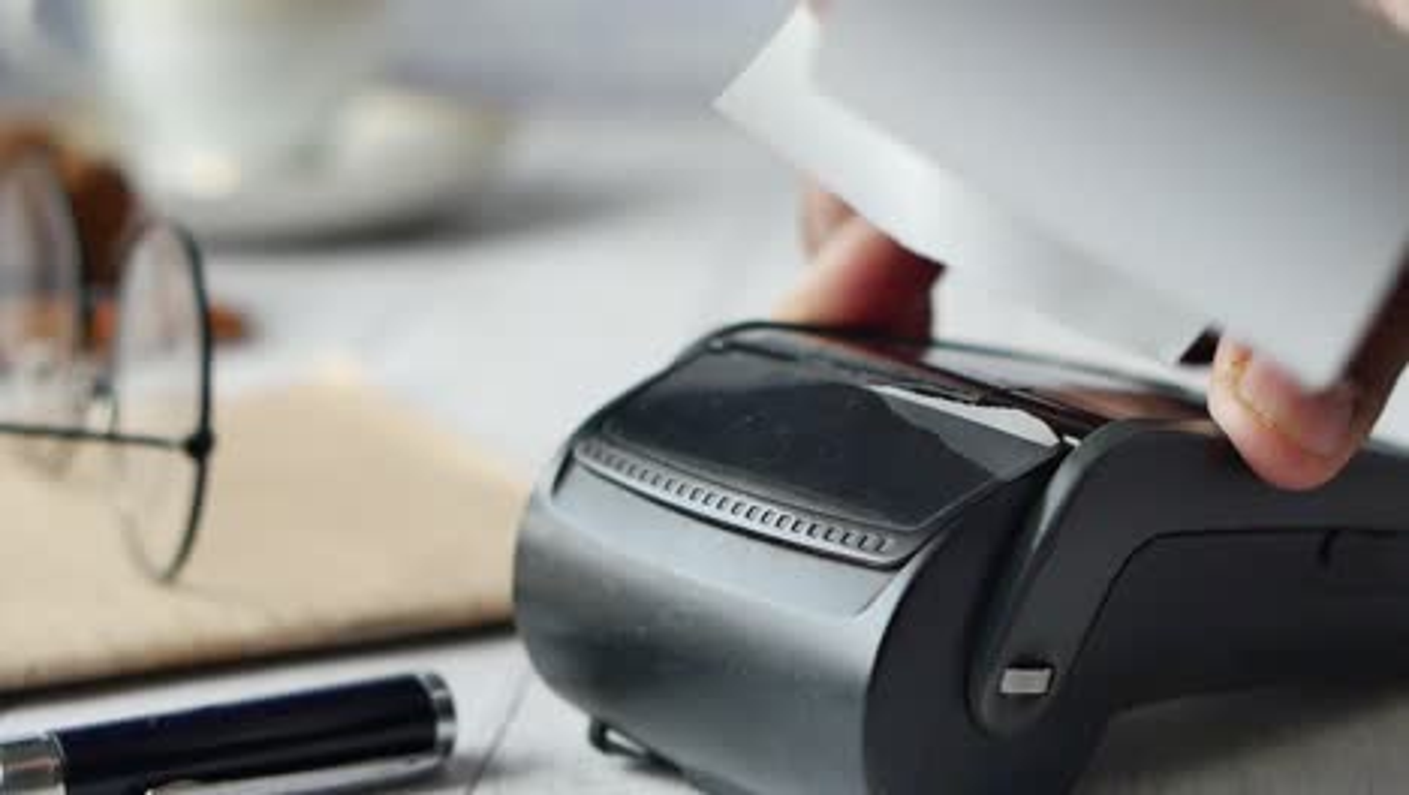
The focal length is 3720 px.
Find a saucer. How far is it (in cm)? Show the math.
Pixel: (347, 176)
Edge pixels: (161, 212), (507, 130)
Size in pixels = √((507 - 161)² + (212 - 130)²) = 356 px
True size ≈ 13.5 cm
Depth = focal length × true size / size in pixels = 3720 × 13.5 / 356 = 141.1 cm
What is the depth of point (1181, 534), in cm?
75.7
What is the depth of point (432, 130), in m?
1.442
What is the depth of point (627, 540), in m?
0.773
